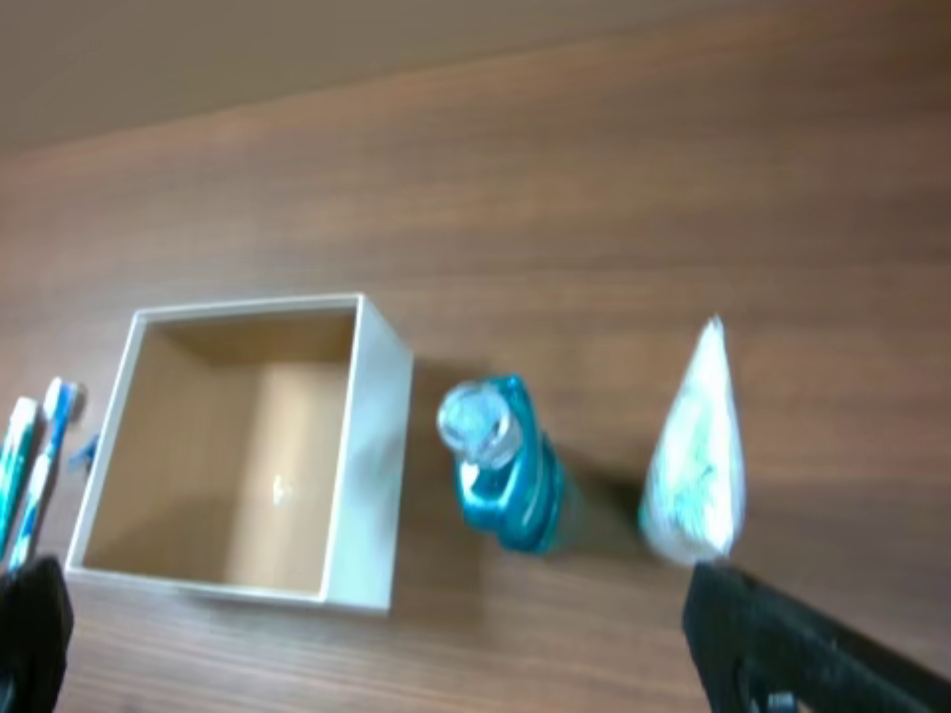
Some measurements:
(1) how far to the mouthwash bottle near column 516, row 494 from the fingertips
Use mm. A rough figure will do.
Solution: Estimated at 228 mm.
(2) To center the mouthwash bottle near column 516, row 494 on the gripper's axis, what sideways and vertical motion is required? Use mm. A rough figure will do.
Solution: The gripper should go 58 mm to the right and 121 mm down.
